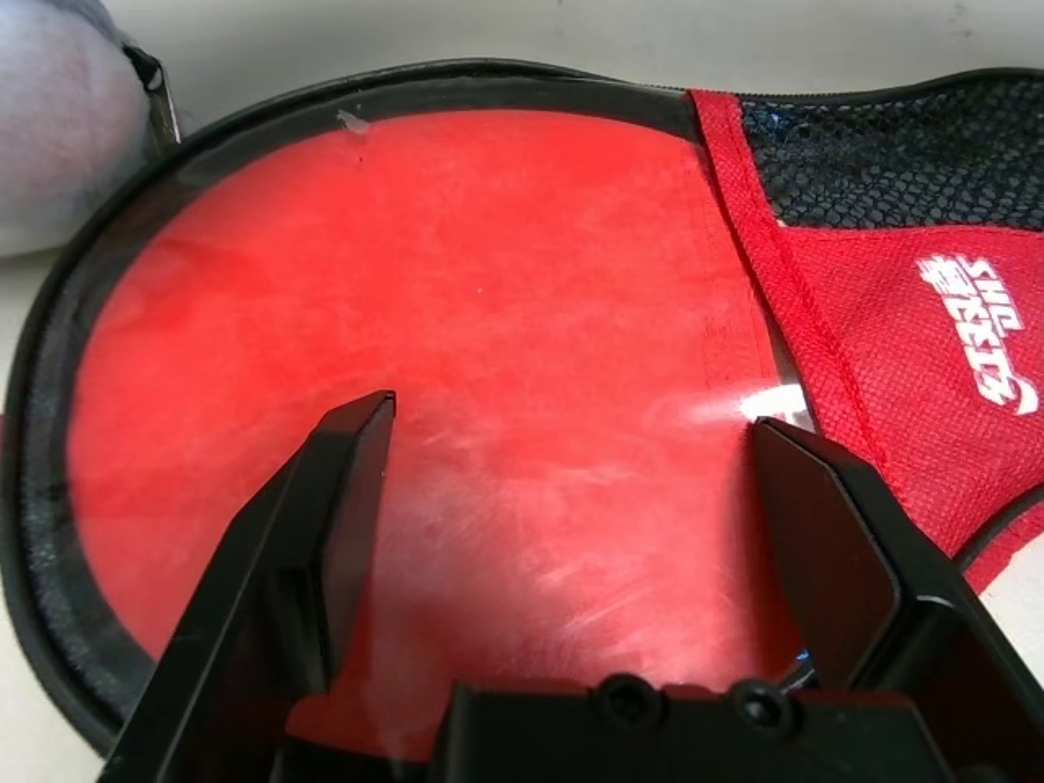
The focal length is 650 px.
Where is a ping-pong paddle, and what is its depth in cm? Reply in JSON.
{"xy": [488, 294], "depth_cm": 14.2}
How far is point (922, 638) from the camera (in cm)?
8.0
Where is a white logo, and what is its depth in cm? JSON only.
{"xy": [982, 335], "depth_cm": 15.2}
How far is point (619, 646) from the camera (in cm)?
11.4
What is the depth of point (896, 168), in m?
0.175
